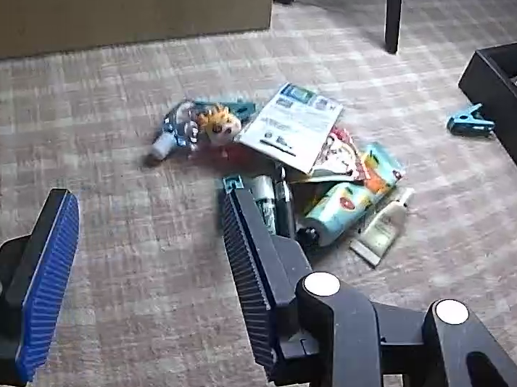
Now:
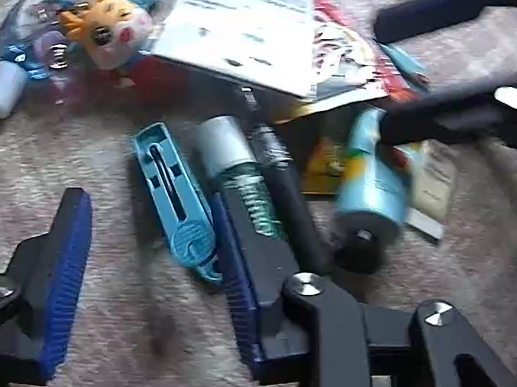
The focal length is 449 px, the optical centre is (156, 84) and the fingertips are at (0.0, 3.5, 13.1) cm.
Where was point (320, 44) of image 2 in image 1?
[326, 150]
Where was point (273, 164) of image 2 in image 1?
[282, 199]
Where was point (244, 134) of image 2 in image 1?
[273, 184]
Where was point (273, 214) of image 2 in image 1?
[278, 223]
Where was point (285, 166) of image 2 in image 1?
[288, 201]
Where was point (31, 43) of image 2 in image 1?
[181, 126]
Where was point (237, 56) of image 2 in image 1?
[280, 149]
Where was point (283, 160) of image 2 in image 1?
[287, 199]
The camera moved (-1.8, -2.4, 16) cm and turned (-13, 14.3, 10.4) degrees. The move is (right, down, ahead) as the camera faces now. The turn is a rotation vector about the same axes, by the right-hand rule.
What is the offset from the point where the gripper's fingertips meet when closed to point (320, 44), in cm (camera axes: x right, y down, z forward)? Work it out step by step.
Same point in image 1: (326, 150)
Lens distortion: too large to triangulate
Estimated depth ≈ 16.1 cm
Right of the camera ≈ 6.2 cm
Down from the camera ≈ -1.5 cm
From the fingertips = (right, down, depth) − fingertips = (6.2, -1.5, 16.1) − (0.0, 3.5, 13.1) = (6.2, -5.0, 3.0) cm
Between the fingers? no
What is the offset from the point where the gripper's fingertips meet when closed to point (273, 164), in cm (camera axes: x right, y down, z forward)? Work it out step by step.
Same point in image 1: (282, 199)
Lens distortion: too large to triangulate
Estimated depth ≈ 13.4 cm
Right of the camera ≈ 3.6 cm
Down from the camera ≈ 2.5 cm
From the fingertips = (right, down, depth) − fingertips = (3.6, 2.5, 13.4) − (0.0, 3.5, 13.1) = (3.6, -1.0, 0.3) cm
Between the fingers? maybe
